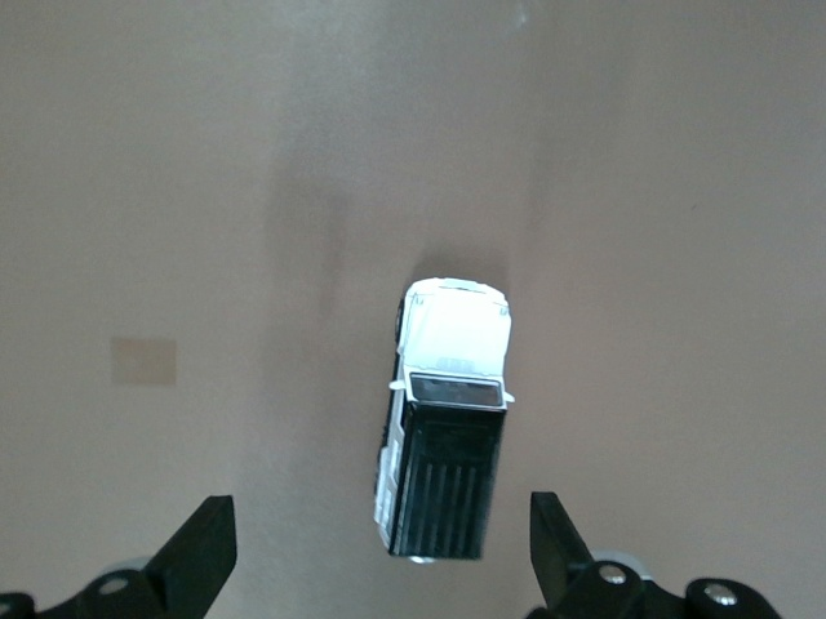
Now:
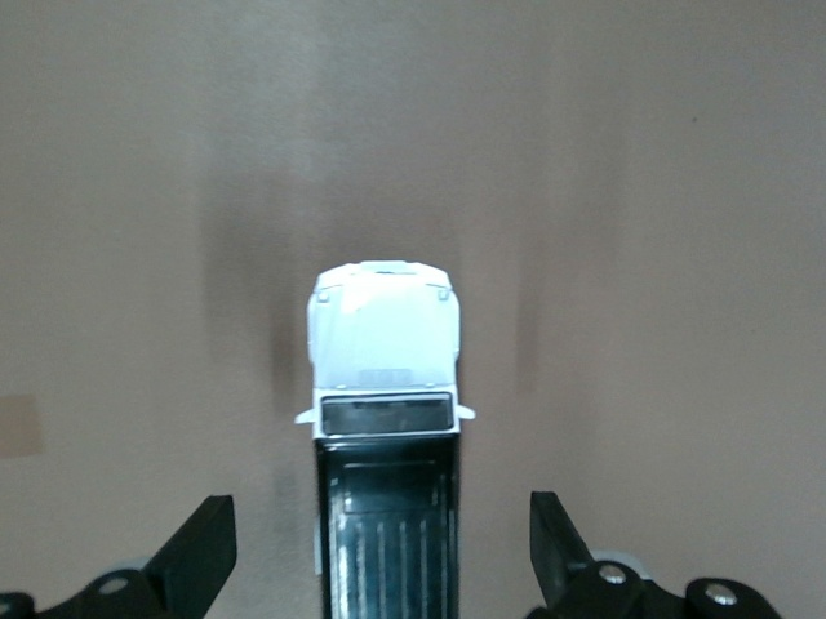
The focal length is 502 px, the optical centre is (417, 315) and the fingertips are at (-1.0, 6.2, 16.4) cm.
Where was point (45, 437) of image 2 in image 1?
[177, 373]
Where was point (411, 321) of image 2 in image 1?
[478, 327]
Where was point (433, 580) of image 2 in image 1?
[470, 509]
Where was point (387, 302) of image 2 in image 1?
[464, 311]
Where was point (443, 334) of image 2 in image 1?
[499, 339]
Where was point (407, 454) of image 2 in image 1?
[469, 419]
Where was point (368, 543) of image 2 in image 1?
[433, 478]
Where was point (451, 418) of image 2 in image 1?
[500, 399]
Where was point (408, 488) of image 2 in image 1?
[466, 443]
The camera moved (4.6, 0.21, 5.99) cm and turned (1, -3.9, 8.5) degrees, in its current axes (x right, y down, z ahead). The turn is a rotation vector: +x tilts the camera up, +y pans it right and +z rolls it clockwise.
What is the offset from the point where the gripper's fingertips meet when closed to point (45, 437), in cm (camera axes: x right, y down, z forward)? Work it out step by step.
In image 1: (177, 373)
Lens distortion: small
Corrected for the turn = (177, 373) rotated by (-1, 3.9, -8.5) degrees = (228, 412)
Disparity in x = 228 - 45 = 183 px
Pixels from centre = 228 - 417 = -189 px
Depth = (focal length × move right - pixels from centre × move ahead) / disparity = (502 × 4.6 - (-189) × 5.99) / 183 = (2309.2 - (-1132.11)) / 183 = 3441.31 / 183 = 18.8 cm
Right of the camera ≈ -14.1 cm
Down from the camera ≈ 4.7 cm
Offset = (right, down, depth) - fingertips = (-14.1, 4.7, 18.8) - (-1.0, 6.2, 16.4) = (-13.1, -1.5, 2.4) cm
If I closed now, would that point be between the fingertips? no
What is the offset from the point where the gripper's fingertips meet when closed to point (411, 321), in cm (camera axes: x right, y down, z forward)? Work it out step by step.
In image 1: (478, 327)
Lens distortion: small
Corrected for the turn = (478, 327) rotated by (-1, 3.9, -8.5) degrees = (515, 324)
Disparity in x = 515 - 411 = 104 px
Pixels from centre = 515 - 417 = 98 px
Depth = (focal length × move right - pixels from centre × move ahead) / disparity = (502 × 4.6 - 98 × 5.99) / 104 = (2309.2 - 587.02) / 104 = 1722.18 / 104 = 16.6 cm
Right of the camera = (x - centre x) × depth / focal length = (411 - 417) × 16.6 / 502 = -0.2 cm
Down from the camera = (y - centre y) × depth / focal length = (321 - 315) × 16.6 / 502 = 0.2 cm
Offset = (right, down, depth) - fingertips = (-0.2, 0.2, 16.6) - (-1.0, 6.2, 16.4) = (0.8, -6.0, 0.2) cm
If I closed now, would that point be between the fingertips? no
